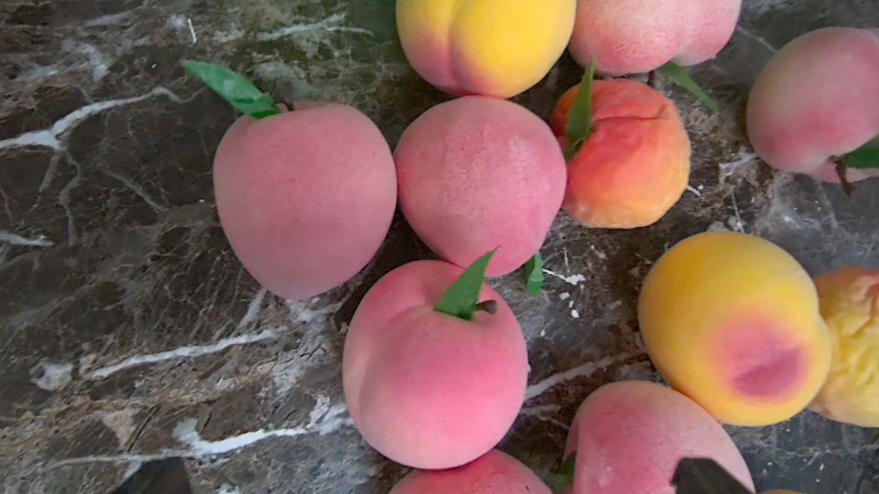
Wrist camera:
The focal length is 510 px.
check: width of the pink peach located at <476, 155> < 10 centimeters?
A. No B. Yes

B. Yes

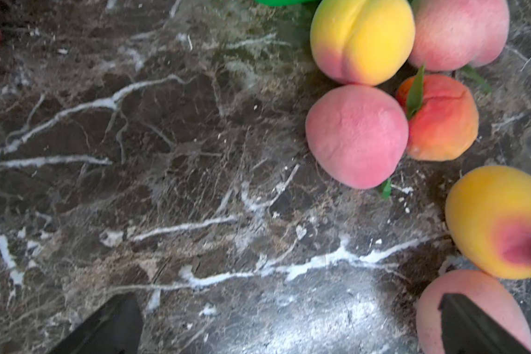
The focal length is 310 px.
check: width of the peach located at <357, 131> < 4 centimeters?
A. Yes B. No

B. No

